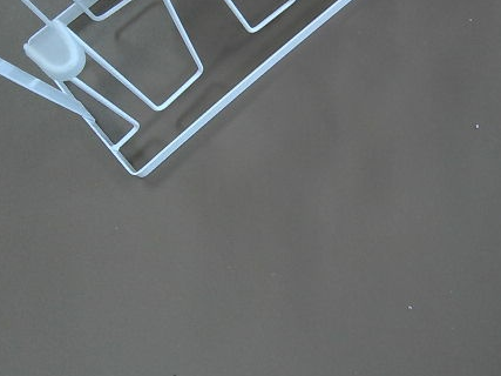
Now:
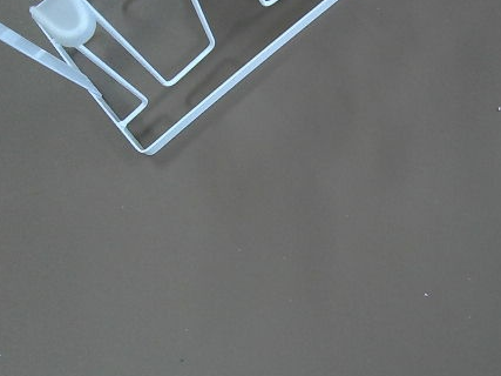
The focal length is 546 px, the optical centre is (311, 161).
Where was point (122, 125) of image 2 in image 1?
[115, 148]
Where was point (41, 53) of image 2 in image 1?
[35, 82]
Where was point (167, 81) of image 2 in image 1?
[157, 106]
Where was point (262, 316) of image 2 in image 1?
[252, 332]
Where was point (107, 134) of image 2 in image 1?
[101, 158]
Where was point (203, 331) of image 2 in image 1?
[195, 348]
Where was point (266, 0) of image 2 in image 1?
[252, 27]
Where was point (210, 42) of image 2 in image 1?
[198, 68]
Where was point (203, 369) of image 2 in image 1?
out of view
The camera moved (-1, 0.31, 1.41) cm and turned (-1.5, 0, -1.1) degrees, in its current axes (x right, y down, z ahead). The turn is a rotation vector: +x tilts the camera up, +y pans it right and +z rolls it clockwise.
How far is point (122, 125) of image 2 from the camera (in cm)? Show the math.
In image 1: (115, 148)
Lens distortion: small
Corrected for the turn = (115, 148) rotated by (1.5, 0, 1.1) degrees = (115, 130)
Parallax in x = 115 − 122 = -7 px, too small to triangulate
Estimated depth ≈ 37.2 cm
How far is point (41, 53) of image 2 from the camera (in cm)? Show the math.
In image 1: (35, 82)
Lens distortion: small
Corrected for the turn = (35, 82) rotated by (1.5, 0, 1.1) degrees = (36, 62)
Parallax in y = 62 − 53 = 9 px, too small to triangulate
Estimated depth ≈ 31.7 cm
